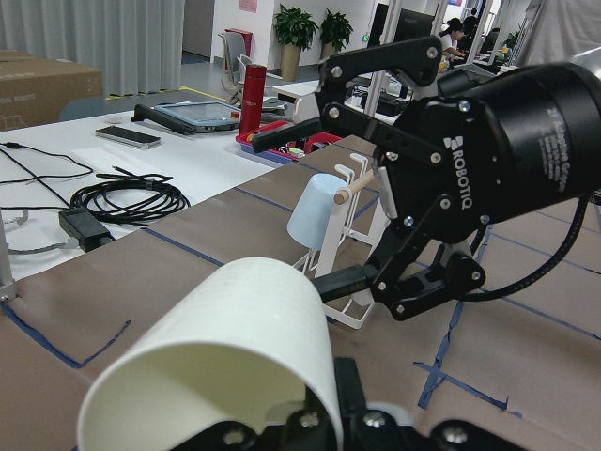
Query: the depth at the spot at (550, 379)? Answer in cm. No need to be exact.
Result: 56
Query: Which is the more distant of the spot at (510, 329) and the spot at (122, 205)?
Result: spot at (122, 205)
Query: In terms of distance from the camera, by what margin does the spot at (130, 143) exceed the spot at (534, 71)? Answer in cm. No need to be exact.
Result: 96
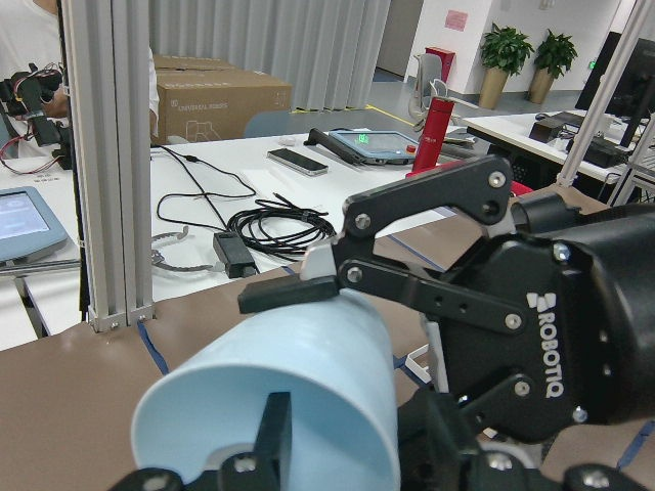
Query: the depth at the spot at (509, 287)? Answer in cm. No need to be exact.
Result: 17
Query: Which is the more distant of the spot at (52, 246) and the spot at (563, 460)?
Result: spot at (52, 246)
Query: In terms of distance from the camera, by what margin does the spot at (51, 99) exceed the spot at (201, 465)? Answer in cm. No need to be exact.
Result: 88
